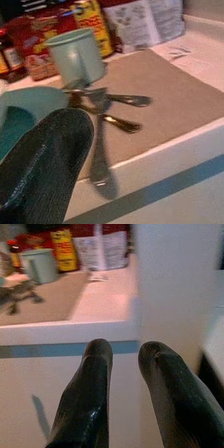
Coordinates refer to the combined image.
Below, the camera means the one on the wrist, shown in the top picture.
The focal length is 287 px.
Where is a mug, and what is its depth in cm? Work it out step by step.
Location: (76, 55)
Edge pixels: (56, 66), (99, 51)
Apparent size = sqrt((99 - 56)**2 + (66 - 51)**2) = 46 px
True size ~ 7.4 cm
Depth = focal length * true size / apparent size = 287 * 7.4 / 46 = 46.2 cm
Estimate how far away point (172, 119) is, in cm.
31.4
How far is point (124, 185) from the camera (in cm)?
27.3
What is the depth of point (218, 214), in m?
0.343
